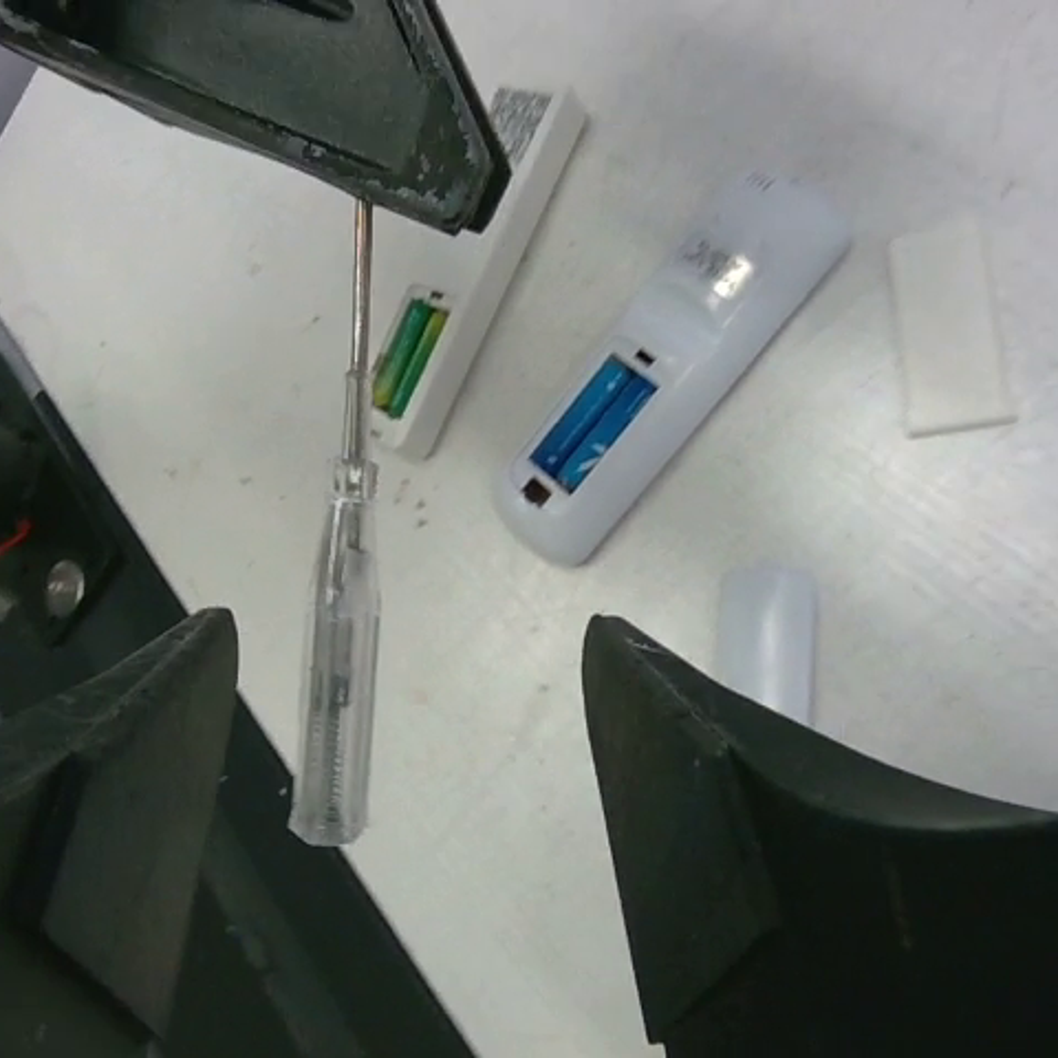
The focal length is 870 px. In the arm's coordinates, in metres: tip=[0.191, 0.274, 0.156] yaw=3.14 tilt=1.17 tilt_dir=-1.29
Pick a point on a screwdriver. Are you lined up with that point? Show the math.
Screwdriver: pixel (342, 629)
Going straight down, the gripper lands at: (681, 673)
Error right in the picture: about -0.011 m
Error up in the picture: about 0.002 m
Picture right, in the arm's axes = (cos(yaw), sin(yaw)) = (cos(3.14), sin(3.14)) = (-1.000, 0.002)
Picture up, in the arm's axes = (-sin(yaw), cos(yaw)) = (-0.002, -1.000)
Move = error right * picture right + error up * picture up = -0.011 * (-1.000, 0.002) + 0.002 * (-0.002, -1.000) = (0.011, -0.002) m
New position = tip + move = (0.191, 0.274) + (0.011, -0.002) = (0.202, 0.272) m
Distance to move = sqrt(0.011^2 + (-0.002)^2) = 0.011 m
Lined up (within 0.02 m)? 0.011 < 0.02, so yes
